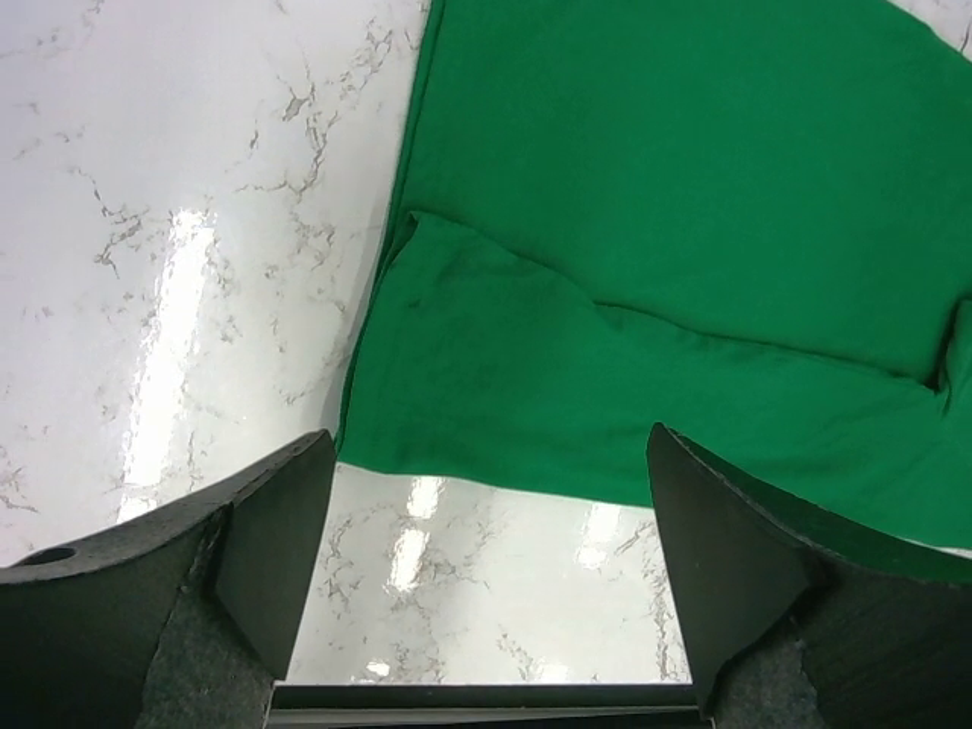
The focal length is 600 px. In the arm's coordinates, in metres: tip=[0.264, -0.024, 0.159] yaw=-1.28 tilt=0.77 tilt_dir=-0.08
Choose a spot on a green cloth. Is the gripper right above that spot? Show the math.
Green cloth: at (679, 213)
Spot straight below the gripper: (390, 358)
Offset right in the picture ≈ 0.159 m
Offset up in the picture ≈ 0.070 m
Picture right, in the arm's axes = (cos(yaw), sin(yaw)) = (cos(-1.28), sin(-1.28)) = (0.287, -0.958)
Picture up, in the arm's axes = (-sin(yaw), cos(yaw)) = (0.958, 0.287)
Move = offset right × picture right + offset up × picture up = 0.159 × (0.287, -0.958) + 0.070 × (0.958, 0.287) = (0.113, -0.132) m
Goal = tip + move = (0.264, -0.024) + (0.113, -0.132) = (0.377, -0.156) m
Distance to move = √(0.113² + (-0.132)²) = 0.174 m
Lined up (within 0.02 m)? 0.174 ≥ 0.02, so no
